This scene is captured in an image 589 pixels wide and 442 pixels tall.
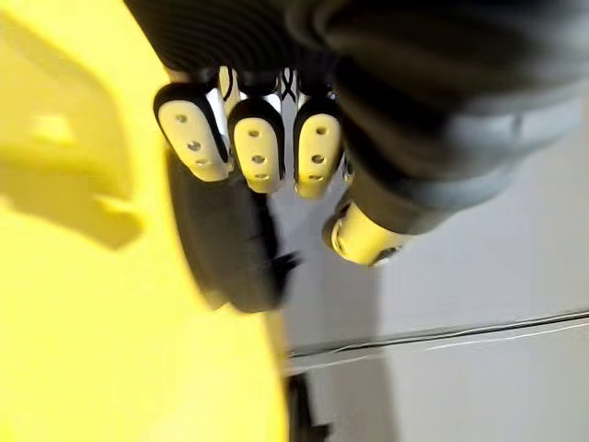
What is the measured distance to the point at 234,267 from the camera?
208 millimetres

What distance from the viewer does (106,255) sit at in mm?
181

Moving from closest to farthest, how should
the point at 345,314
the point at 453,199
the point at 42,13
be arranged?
the point at 453,199 < the point at 42,13 < the point at 345,314

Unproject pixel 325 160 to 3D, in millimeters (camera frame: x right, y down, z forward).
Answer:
(8, -23, 94)

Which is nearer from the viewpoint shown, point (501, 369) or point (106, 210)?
point (106, 210)

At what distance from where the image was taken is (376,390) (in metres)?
0.722

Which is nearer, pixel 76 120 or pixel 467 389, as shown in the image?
pixel 76 120

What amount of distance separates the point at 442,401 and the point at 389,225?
2.867 feet

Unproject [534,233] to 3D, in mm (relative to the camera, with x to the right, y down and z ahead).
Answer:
(601, 13, 719)

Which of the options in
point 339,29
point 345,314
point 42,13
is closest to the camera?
point 339,29

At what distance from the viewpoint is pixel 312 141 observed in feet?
0.284

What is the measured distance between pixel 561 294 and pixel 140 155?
3.323ft

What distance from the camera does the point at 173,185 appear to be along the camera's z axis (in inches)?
8.03

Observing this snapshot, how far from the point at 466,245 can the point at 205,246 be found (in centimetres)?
69.4

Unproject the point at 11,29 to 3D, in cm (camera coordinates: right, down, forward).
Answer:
(-16.0, -11.0, 14.9)

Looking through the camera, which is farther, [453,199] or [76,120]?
[76,120]

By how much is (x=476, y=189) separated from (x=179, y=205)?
0.189 meters

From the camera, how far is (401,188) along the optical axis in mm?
75

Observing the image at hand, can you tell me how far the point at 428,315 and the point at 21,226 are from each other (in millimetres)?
771

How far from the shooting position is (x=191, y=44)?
5.9cm

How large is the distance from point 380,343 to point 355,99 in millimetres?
747

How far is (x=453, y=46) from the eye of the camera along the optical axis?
42mm

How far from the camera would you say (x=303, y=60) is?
66mm
